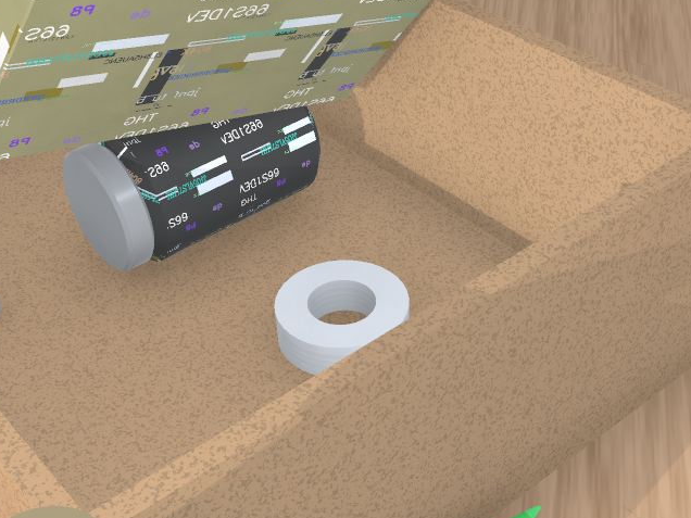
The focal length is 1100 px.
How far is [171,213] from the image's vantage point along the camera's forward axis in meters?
0.531

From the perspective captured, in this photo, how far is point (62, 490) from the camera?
0.301m

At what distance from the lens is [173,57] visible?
456 millimetres

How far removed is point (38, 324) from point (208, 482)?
25.6 cm

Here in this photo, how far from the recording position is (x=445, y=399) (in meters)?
0.370

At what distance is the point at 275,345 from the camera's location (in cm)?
51.6

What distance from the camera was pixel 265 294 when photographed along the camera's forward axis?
54.5 centimetres

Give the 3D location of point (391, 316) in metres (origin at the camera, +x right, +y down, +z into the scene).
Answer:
(0.021, 0.026, 0.499)

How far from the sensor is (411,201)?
60.2 cm

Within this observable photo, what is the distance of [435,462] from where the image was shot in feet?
1.263

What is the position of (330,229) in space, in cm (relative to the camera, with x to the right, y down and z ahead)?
(-0.8, -1.6, 58.5)

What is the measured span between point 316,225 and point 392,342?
0.253 m

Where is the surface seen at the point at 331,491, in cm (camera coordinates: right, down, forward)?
(-0.4, 7.4, 35.0)

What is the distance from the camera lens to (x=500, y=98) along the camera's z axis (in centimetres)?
52.3
